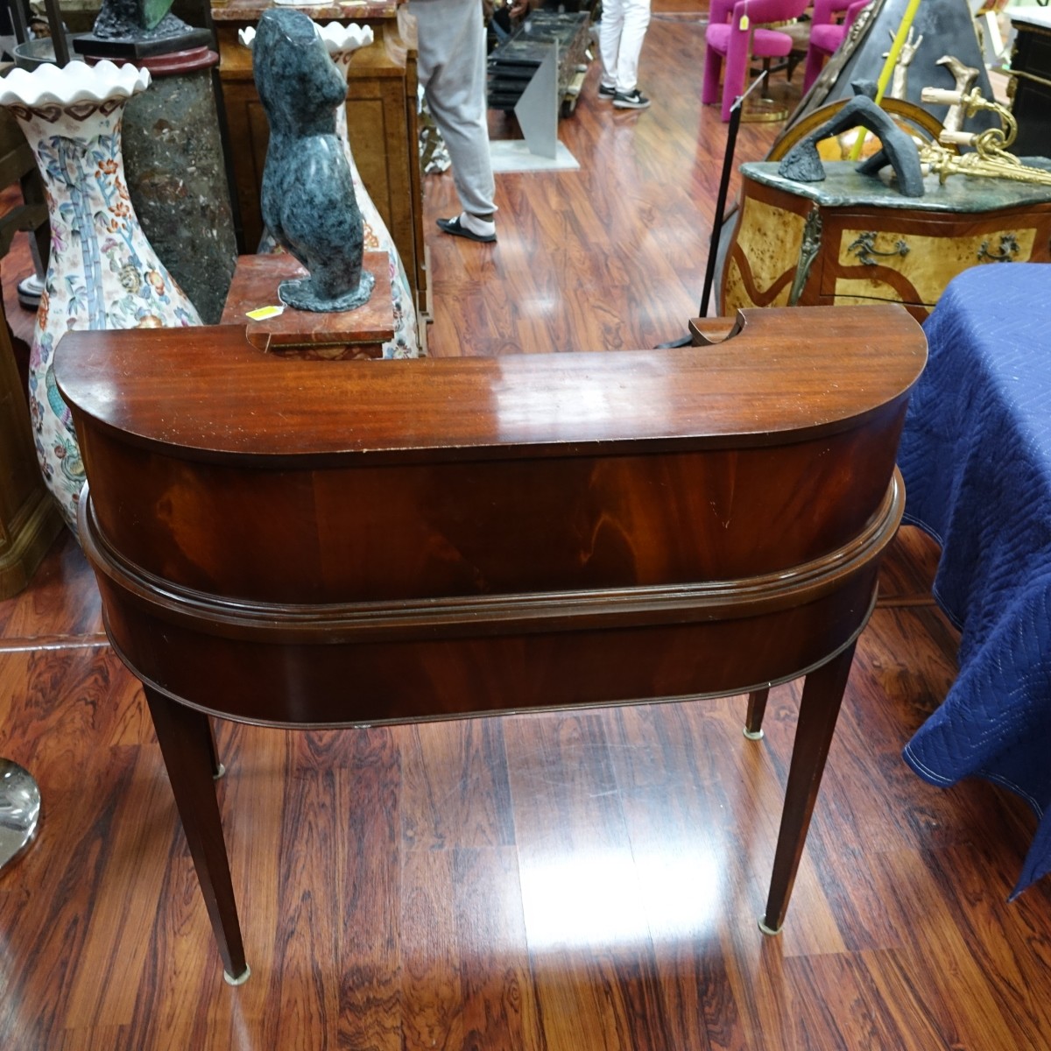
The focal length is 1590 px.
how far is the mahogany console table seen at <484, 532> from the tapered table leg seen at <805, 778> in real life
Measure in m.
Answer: About 0.69 metres.
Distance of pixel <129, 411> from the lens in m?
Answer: About 1.99 metres.
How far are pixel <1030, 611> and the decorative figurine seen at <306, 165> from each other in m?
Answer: About 1.34 metres.
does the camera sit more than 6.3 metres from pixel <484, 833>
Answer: No.
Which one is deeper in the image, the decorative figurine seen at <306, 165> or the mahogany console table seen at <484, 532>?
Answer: The decorative figurine.
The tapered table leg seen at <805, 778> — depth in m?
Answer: About 2.37 metres.
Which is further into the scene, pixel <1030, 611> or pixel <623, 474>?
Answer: Pixel <1030, 611>.
